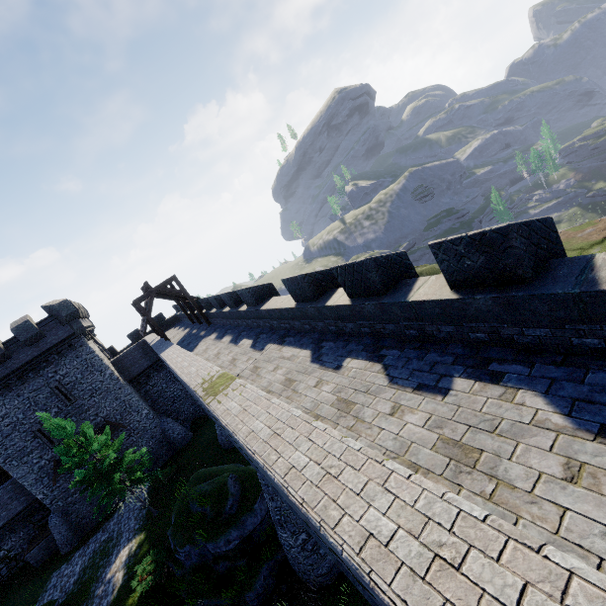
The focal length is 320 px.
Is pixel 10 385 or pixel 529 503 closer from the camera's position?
pixel 529 503

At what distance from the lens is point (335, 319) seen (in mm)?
8973

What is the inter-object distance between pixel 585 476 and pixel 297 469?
3.10 meters

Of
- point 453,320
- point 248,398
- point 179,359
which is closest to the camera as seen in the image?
point 453,320

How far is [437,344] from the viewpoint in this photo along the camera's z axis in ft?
21.0

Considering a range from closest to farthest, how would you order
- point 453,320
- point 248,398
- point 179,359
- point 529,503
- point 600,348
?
point 529,503 → point 600,348 → point 453,320 → point 248,398 → point 179,359

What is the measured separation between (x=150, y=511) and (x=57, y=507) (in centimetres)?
916

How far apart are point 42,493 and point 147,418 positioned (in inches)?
353

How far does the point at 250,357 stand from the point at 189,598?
12393 mm

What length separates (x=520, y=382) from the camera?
4.55 metres

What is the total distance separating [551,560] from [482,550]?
0.41m

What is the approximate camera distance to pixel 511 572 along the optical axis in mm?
2114

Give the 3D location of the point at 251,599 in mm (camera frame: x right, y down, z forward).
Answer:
(-2161, 12499, 13410)

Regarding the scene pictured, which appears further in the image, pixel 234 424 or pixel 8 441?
pixel 8 441

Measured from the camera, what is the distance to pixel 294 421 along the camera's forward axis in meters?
5.01

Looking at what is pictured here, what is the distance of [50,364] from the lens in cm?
2637

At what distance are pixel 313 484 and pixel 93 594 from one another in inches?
1027

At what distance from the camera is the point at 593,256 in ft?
14.2

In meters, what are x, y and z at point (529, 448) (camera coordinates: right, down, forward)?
(2.67, 1.72, 3.73)

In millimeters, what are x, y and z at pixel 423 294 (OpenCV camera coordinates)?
(2364, -165, 6180)

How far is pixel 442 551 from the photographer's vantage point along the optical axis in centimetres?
244

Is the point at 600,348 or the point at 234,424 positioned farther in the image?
the point at 234,424

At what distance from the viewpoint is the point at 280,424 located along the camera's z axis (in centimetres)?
516
